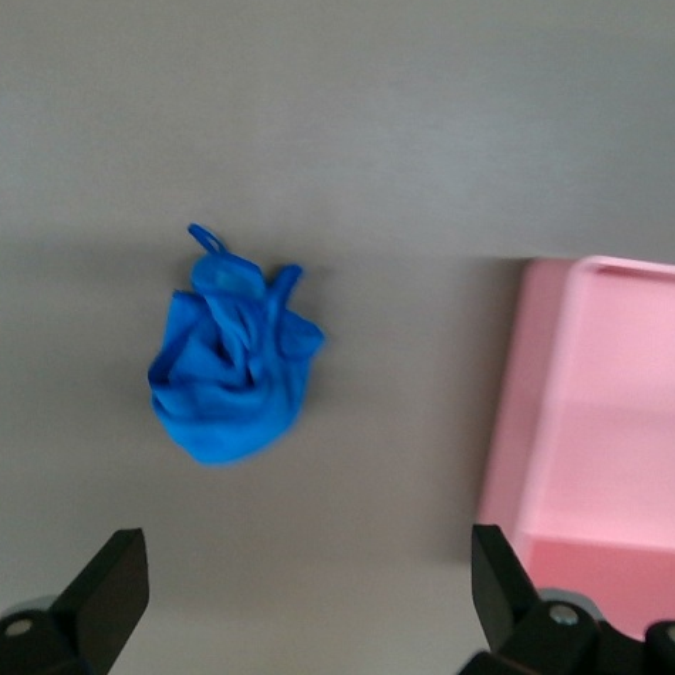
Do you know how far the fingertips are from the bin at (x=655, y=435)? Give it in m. 0.354 metres.
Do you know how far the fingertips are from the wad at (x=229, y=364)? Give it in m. 0.224 metres.
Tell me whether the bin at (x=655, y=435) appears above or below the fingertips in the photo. Above.
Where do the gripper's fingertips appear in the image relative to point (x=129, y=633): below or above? Above.
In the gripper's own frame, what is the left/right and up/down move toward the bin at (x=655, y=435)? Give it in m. 0.250 metres right / 0.045 metres down.
